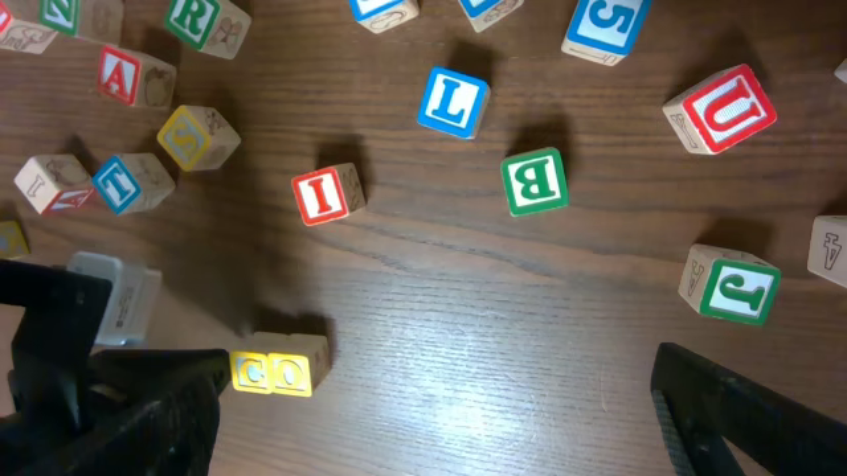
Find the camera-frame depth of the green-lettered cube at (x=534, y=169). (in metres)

0.218 metres.

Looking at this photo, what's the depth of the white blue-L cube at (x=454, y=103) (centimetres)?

22.1 centimetres.

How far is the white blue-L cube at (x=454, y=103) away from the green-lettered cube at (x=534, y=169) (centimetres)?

5.3 centimetres.

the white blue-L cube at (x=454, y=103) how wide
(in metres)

0.031 metres.

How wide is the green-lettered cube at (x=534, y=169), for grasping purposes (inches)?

1.2 inches.

